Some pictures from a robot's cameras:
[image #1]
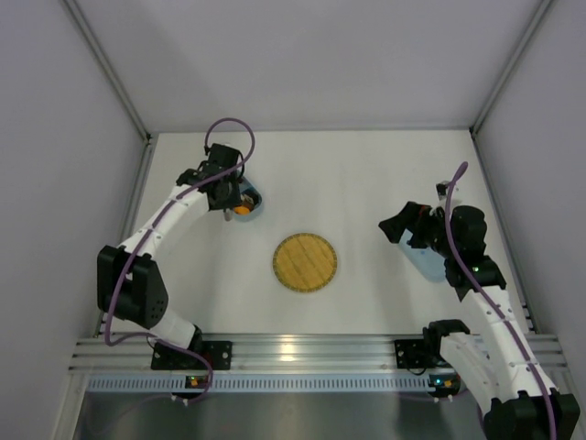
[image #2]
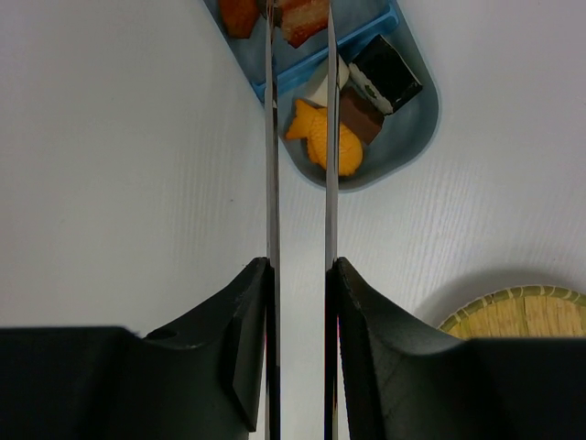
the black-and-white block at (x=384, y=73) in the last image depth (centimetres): 21.1
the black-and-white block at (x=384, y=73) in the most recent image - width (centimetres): 4.0
